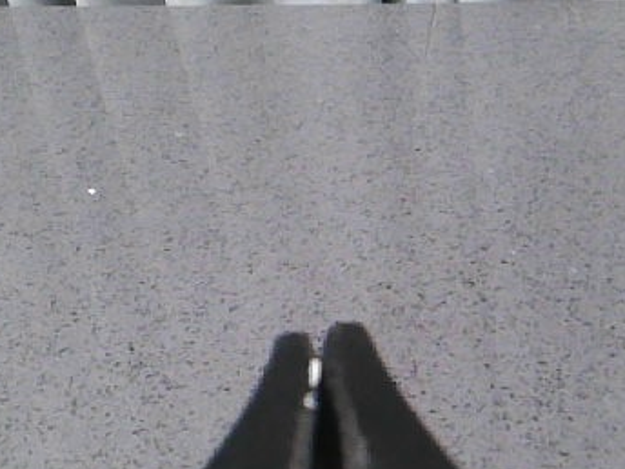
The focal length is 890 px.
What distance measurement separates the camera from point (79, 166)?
0.568 meters

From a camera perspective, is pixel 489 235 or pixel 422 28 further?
pixel 422 28

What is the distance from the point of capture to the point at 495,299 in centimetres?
43.5

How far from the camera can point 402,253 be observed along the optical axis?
467 millimetres

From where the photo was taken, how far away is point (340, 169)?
0.531 m

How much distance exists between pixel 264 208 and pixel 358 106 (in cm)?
11.7

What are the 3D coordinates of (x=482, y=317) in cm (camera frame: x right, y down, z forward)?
(8.1, 3.9, 42.6)

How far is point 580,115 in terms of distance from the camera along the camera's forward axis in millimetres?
548

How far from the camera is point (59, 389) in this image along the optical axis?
1.389 feet

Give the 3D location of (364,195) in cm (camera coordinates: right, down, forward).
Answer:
(3.0, -2.2, 51.0)

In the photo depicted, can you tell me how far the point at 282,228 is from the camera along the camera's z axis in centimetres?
49.5

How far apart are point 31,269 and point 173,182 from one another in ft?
0.320

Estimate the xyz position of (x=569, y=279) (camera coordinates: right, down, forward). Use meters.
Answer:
(0.126, 0.022, 0.438)

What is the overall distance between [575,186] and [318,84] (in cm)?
20.2

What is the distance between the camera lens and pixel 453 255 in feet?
1.513

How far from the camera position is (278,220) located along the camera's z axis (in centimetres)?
50.1

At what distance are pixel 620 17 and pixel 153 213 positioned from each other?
1.215ft

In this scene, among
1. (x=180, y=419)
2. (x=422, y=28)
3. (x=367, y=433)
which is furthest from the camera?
(x=422, y=28)

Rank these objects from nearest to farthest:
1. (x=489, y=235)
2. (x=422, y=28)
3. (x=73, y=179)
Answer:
(x=489, y=235), (x=73, y=179), (x=422, y=28)

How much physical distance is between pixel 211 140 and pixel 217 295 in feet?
0.480

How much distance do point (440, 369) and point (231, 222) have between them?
158mm

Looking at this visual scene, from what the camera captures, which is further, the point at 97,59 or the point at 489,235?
the point at 97,59

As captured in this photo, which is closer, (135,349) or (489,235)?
(135,349)
